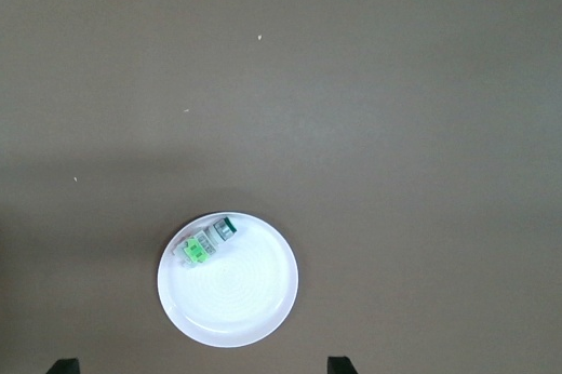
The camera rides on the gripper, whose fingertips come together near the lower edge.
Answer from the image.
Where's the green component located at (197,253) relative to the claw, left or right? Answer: left
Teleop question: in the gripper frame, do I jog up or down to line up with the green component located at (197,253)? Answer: down
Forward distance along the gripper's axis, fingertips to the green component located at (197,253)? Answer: about 36.4 centimetres
